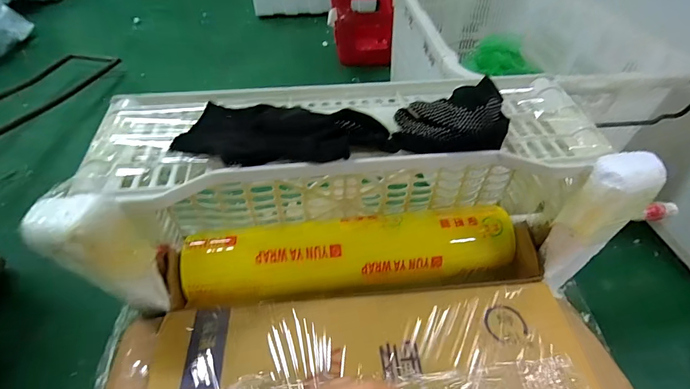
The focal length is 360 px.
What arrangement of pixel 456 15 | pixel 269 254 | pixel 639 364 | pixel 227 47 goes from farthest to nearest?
pixel 227 47 → pixel 456 15 → pixel 639 364 → pixel 269 254

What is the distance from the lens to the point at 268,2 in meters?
1.72

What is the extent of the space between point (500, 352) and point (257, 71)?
137.4 cm

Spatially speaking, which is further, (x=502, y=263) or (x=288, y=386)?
(x=502, y=263)

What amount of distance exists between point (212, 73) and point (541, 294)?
1.42 metres

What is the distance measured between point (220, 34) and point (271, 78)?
1.702ft

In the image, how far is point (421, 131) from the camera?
34.7 cm

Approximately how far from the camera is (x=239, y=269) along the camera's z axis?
0.45 metres

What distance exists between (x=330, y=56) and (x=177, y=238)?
114.6cm

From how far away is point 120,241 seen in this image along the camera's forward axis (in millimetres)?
290

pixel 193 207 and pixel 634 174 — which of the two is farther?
pixel 193 207

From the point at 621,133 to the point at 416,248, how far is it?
64.9 cm

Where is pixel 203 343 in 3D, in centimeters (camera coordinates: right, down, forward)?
(-14.1, 14.9, 35.8)

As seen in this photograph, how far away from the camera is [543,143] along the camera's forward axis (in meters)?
0.37

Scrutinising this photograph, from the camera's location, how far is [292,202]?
0.50 metres

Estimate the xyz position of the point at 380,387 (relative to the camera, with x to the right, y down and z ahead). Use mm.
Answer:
(28, 154, 286)

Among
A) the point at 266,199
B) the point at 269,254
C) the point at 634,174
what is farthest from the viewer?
the point at 266,199

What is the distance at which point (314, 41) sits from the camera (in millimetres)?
1558

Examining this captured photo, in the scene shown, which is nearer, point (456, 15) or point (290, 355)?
point (290, 355)

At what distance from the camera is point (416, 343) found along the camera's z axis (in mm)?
366

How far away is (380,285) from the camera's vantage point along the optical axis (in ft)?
1.48

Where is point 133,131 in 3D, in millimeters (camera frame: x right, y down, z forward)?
(-214, -64, 364)

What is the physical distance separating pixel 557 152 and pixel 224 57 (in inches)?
58.71
